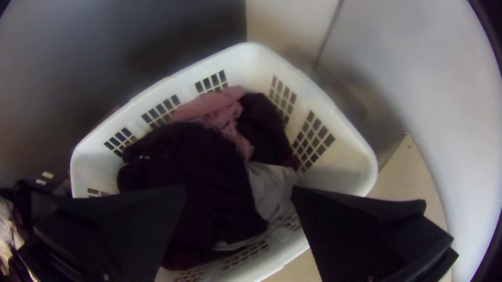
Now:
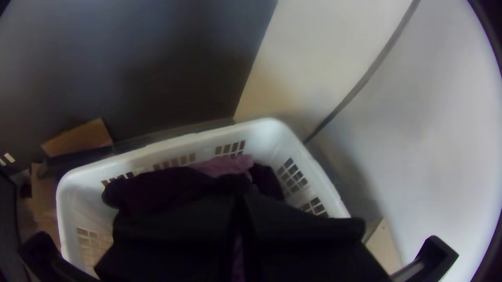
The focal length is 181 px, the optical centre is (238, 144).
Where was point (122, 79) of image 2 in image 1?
[123, 65]
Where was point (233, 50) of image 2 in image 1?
[218, 4]
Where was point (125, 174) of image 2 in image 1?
[120, 131]
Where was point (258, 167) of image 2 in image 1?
[248, 96]
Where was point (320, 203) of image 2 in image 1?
[315, 117]
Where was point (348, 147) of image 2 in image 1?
[353, 60]
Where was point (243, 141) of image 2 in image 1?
[221, 71]
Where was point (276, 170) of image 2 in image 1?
[268, 94]
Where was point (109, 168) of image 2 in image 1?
[104, 130]
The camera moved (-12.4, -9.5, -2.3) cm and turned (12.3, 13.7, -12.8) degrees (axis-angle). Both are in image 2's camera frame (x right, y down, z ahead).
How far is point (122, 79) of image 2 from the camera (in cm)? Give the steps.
In image 1: (123, 65)
Lens distortion: too large to triangulate
Depth by eye ≈ 72.5 cm
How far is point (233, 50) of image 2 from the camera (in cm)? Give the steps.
In image 1: (218, 4)
Lens distortion: too large to triangulate
Depth by eye ≈ 88.6 cm
